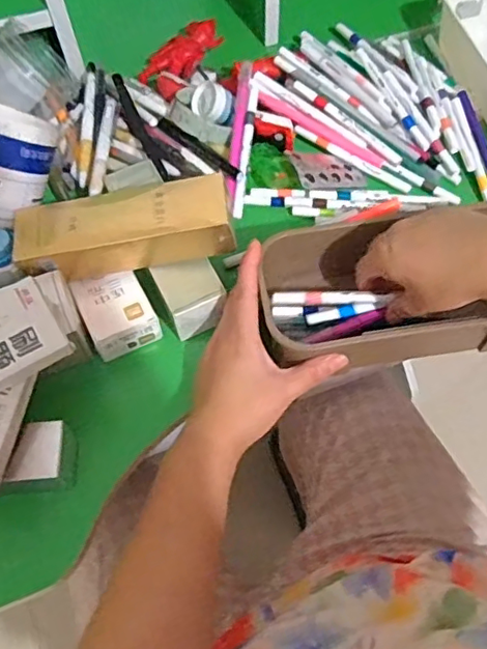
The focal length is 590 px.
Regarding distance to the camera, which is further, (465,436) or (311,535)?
(465,436)

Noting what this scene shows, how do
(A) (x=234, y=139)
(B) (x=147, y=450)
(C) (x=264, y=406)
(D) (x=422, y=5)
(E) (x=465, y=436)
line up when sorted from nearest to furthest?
(C) (x=264, y=406) → (B) (x=147, y=450) → (A) (x=234, y=139) → (D) (x=422, y=5) → (E) (x=465, y=436)

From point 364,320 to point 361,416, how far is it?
175 millimetres

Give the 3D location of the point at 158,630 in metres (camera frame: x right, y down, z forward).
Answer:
(-0.053, 0.191, 0.371)

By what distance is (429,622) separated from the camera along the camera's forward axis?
0.373 m

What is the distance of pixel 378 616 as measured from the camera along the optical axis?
15.68 inches

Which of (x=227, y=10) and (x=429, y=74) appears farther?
(x=227, y=10)

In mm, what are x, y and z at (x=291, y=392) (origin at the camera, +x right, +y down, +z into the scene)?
(37, 51, 448)

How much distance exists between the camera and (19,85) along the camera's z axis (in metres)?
0.594

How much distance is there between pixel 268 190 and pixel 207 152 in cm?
7.0

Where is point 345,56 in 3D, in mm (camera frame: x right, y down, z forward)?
(112, -292, 642)

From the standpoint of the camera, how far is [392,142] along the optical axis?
591 millimetres

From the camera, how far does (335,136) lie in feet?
1.965

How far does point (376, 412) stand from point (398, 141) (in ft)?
0.927

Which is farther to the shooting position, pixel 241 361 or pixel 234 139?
pixel 234 139

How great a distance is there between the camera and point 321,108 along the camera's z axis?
60.2cm

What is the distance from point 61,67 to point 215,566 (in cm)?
50.1

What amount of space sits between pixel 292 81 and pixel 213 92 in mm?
89

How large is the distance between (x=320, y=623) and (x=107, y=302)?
0.297m

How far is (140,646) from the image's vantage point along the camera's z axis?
0.363 meters

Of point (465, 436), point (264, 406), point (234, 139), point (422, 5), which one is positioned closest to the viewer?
point (264, 406)

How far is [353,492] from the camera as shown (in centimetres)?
60.3

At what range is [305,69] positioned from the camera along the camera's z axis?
0.626m
